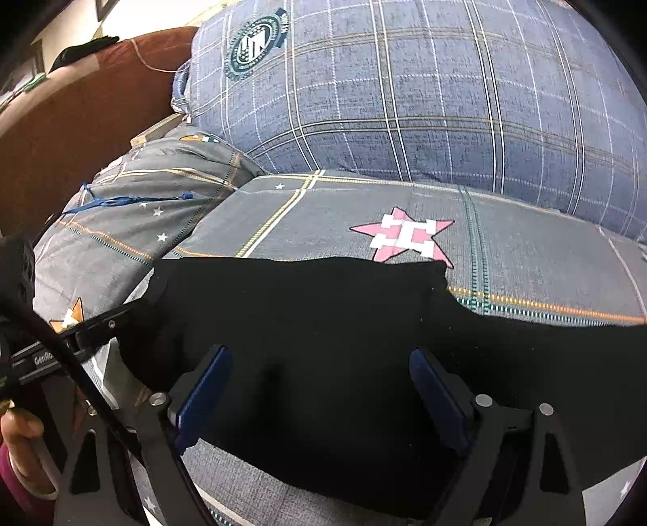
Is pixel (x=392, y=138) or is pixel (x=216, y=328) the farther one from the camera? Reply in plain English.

Pixel (x=392, y=138) is farther.

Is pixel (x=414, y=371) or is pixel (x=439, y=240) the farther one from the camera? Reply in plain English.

Pixel (x=439, y=240) is farther.

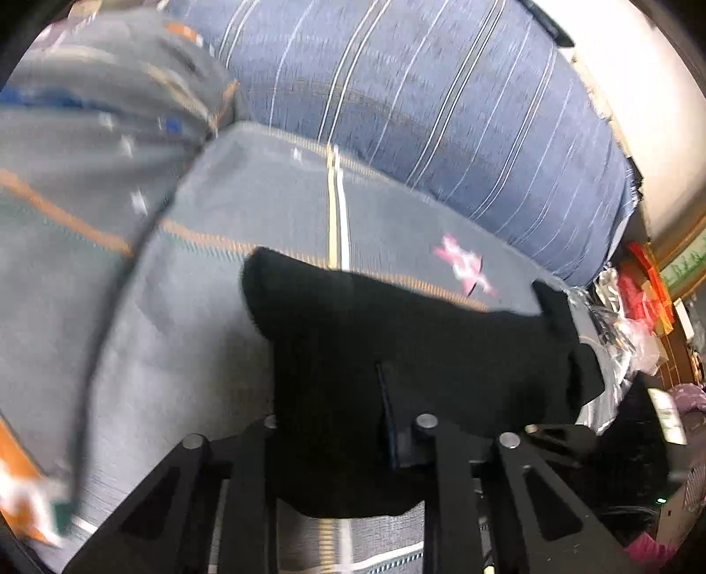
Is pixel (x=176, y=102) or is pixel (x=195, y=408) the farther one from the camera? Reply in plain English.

Pixel (x=176, y=102) is farther.

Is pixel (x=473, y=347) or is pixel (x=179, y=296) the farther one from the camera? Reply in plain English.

Pixel (x=473, y=347) is farther.

